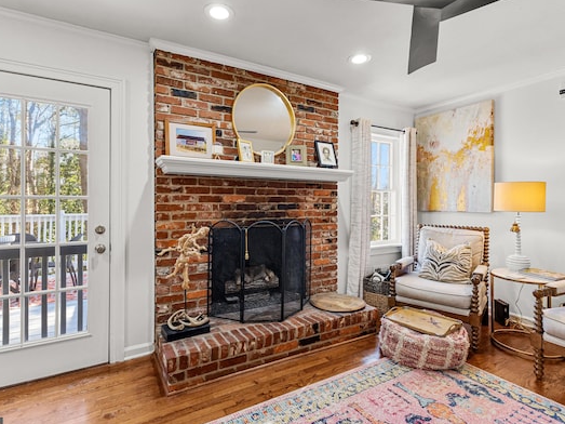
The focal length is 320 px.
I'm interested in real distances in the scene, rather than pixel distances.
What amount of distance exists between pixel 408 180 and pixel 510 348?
2042 millimetres

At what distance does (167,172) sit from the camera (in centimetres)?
238

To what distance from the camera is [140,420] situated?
1799mm

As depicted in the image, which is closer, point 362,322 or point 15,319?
point 15,319

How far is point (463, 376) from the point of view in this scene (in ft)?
7.36

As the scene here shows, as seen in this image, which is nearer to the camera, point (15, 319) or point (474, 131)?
point (15, 319)

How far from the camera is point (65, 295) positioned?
89.8 inches

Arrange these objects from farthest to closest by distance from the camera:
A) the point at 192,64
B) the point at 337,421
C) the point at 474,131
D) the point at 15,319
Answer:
the point at 474,131, the point at 192,64, the point at 15,319, the point at 337,421

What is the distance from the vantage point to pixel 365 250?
11.8ft

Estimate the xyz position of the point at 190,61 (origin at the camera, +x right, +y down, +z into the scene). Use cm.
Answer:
(-76, -125, 261)

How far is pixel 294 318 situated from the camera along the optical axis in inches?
108

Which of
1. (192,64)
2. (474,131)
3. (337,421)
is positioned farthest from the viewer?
(474,131)

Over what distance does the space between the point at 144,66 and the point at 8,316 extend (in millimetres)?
2028

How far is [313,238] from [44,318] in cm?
234

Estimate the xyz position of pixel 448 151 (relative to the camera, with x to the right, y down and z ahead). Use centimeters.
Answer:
(199, -72, 382)

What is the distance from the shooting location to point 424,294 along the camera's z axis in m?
2.90

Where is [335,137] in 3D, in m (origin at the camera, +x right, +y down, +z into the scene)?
(0.58, -0.82, 3.50)

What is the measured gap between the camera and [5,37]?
6.80 ft

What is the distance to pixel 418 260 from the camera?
3.52 m

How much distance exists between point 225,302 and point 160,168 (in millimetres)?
1267

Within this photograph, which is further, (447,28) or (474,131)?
(474,131)

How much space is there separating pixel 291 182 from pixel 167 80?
1.43 m

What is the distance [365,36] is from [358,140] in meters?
1.36
